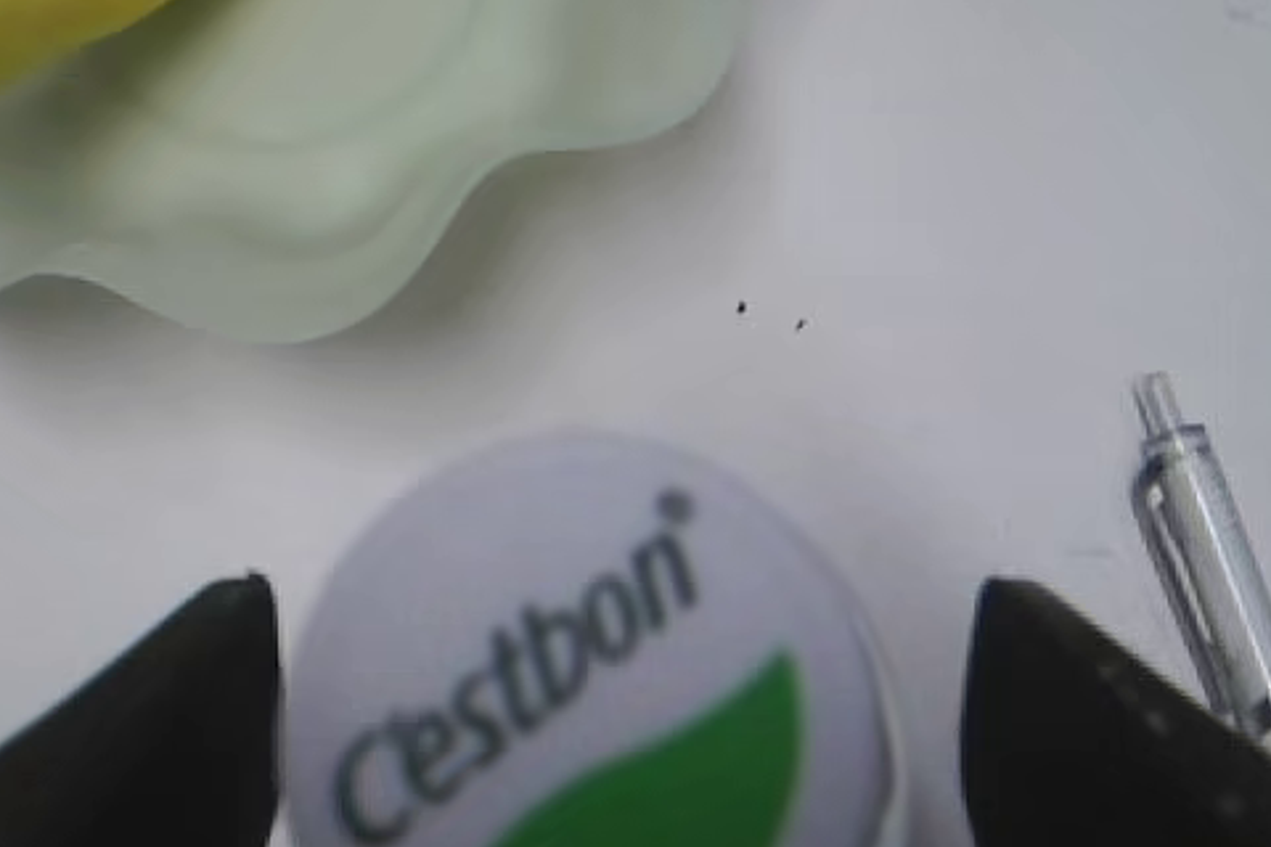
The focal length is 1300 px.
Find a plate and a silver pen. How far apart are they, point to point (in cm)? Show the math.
Plate: pixel (538, 30), depth: about 27.5 cm
Silver pen: pixel (1224, 583), depth: about 23.6 cm
Offset across the image: about 16.6 cm
Depth offset = 27.5 - 23.6 = 3.9 cm
Straight-line distance = sqrt(offset across the image^2 + depth offset^2) = sqrt(16.6^2 + 3.9^2) = 17.1 cm
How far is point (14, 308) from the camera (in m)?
0.266
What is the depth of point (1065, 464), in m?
0.245
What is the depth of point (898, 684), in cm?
23.4
